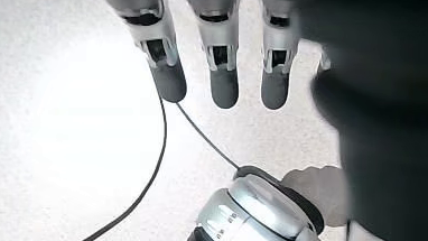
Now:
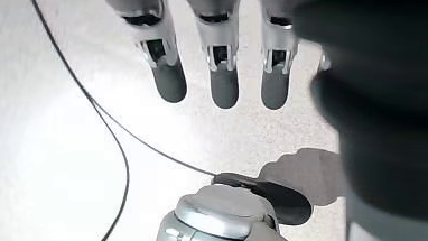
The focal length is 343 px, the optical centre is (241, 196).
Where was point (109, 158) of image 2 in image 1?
[146, 116]
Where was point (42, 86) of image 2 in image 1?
[104, 25]
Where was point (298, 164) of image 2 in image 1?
[326, 181]
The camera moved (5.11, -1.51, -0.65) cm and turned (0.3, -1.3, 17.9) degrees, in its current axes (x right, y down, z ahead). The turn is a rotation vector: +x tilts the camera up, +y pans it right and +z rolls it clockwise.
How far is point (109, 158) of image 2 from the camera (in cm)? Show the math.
Same point in image 1: (146, 116)
Lens distortion: small
Corrected for the turn = (146, 116) rotated by (-0.3, 1.3, -17.9) degrees = (135, 150)
Parallax in x = 135 - 109 = 26 px
Pixels from centre = 135 - 241 = -106 px
Depth = (focal length * move right - pixels from centre * move ahead) / parallax = (343 * 5.11 - (-106) * (-0.65)) / 26 = (1752.73 - 68.9) / 26 = 1683.83 / 26 = 64.8 cm
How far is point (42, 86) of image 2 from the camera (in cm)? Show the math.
Same point in image 1: (104, 25)
Lens distortion: too large to triangulate
Depth by eye: about 63.7 cm
